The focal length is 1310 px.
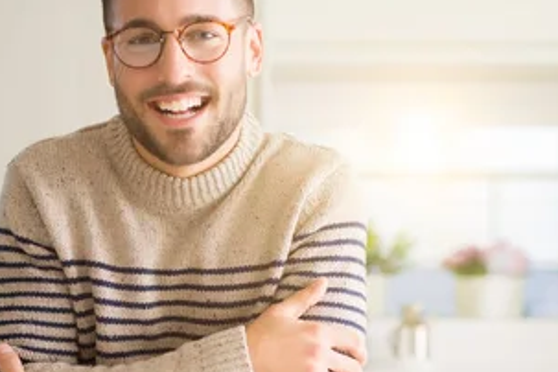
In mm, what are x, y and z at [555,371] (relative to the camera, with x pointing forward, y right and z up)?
(3177, 668, -448)

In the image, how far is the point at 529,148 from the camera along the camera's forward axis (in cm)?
330

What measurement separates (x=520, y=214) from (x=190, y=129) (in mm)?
1932

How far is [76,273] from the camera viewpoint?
5.05ft

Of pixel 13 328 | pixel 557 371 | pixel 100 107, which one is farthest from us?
pixel 557 371

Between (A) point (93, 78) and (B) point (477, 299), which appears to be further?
(B) point (477, 299)

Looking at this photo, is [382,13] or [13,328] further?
[382,13]

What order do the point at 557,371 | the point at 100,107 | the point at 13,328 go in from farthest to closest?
1. the point at 557,371
2. the point at 100,107
3. the point at 13,328

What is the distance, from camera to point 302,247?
1.54m

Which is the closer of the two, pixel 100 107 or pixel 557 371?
pixel 100 107

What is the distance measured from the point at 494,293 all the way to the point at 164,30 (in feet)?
6.37

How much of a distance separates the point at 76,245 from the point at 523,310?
192cm

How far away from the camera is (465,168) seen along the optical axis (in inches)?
129

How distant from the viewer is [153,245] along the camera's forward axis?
156 cm

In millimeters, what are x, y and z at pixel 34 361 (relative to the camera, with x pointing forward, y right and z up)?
(1470, -278, -200)

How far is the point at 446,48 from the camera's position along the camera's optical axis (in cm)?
292

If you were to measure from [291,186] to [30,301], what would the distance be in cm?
34

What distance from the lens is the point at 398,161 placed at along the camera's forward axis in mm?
3270

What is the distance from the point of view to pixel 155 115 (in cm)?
150

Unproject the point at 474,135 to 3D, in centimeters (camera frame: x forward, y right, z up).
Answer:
(329, 49, 13)

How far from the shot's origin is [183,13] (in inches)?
57.7

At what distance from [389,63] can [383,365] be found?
71 cm

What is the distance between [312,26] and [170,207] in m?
1.47
